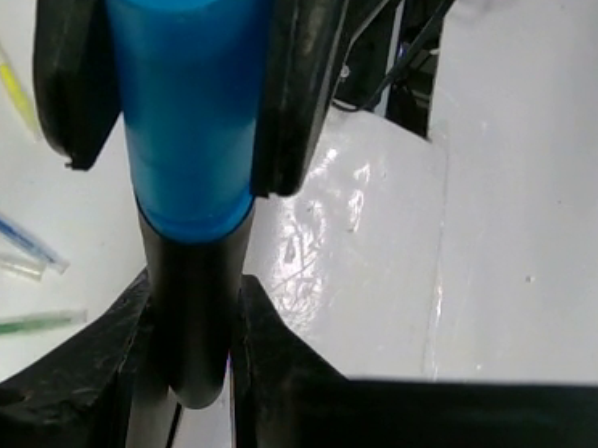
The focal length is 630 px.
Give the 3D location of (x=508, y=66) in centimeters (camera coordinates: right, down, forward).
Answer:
(16.8, -12.8, 52.9)

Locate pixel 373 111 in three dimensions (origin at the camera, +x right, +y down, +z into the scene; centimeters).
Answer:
(5.3, -8.2, 46.7)

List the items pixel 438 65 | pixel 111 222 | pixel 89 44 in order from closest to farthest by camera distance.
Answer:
pixel 89 44, pixel 111 222, pixel 438 65

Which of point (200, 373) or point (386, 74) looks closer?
point (200, 373)

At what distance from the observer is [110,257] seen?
37.2 centimetres

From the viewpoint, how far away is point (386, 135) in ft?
1.521

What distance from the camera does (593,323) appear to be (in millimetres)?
486

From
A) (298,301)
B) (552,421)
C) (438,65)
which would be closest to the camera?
(552,421)

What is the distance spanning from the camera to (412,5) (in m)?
0.490

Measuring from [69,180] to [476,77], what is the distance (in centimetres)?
32.5

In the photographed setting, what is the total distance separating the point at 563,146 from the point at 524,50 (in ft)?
0.284

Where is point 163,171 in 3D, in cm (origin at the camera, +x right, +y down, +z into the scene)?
(-1.7, -0.6, 7.5)

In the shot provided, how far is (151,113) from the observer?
6.6 cm

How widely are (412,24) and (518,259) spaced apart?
0.191 meters

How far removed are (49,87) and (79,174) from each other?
1.107 ft

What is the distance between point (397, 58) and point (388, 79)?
0.022m

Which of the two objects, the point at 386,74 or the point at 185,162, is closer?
the point at 185,162

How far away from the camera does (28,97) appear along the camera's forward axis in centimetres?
38.2

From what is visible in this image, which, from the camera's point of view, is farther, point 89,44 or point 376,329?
point 376,329

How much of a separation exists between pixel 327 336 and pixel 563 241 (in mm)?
211

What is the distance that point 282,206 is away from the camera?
0.417 metres

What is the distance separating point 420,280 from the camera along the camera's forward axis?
0.441 metres

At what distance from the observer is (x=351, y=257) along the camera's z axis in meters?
0.425
